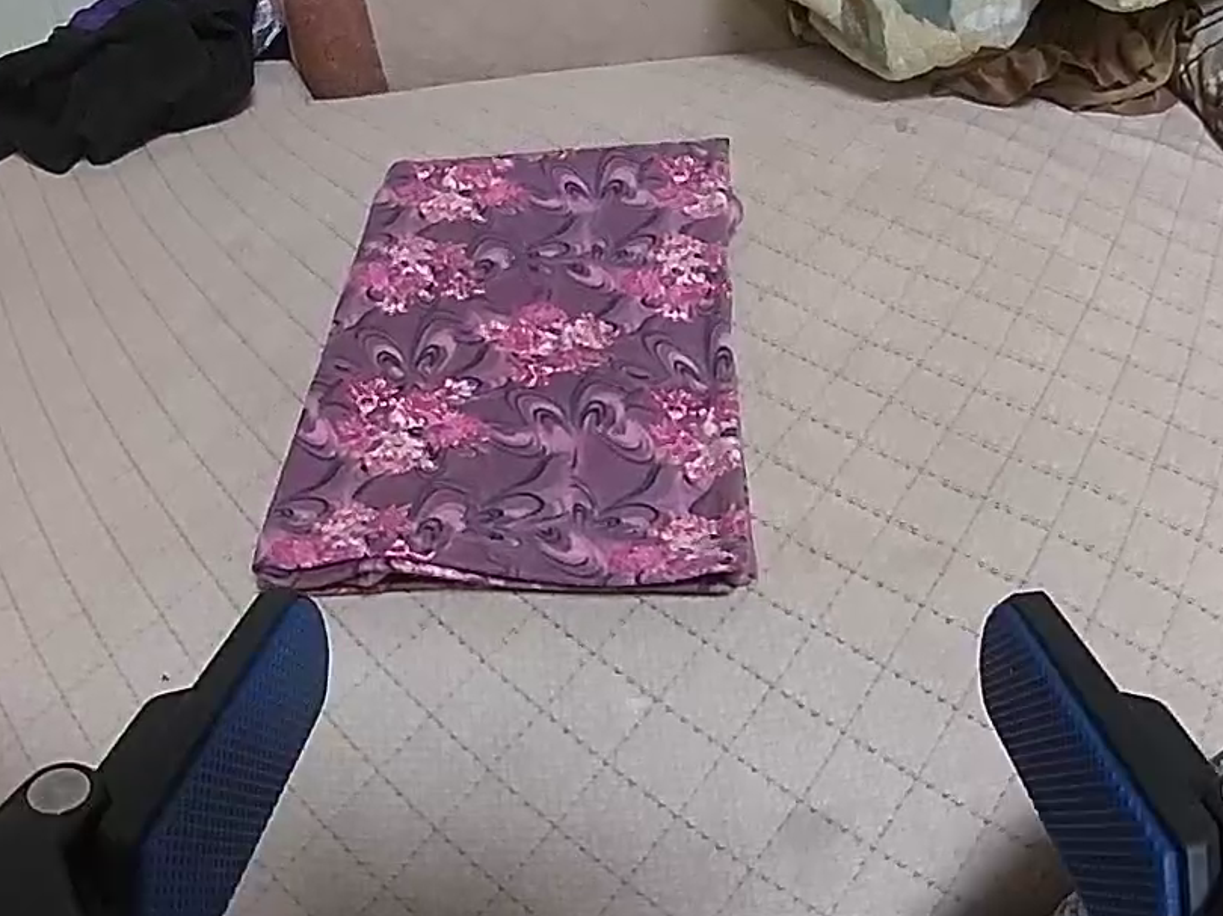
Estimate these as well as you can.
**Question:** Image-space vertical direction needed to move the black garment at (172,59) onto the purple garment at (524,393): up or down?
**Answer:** Down

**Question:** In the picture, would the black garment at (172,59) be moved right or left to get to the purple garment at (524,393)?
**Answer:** Right

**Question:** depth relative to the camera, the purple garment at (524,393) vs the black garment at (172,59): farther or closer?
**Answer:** Closer

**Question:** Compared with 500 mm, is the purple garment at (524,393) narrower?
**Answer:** Yes

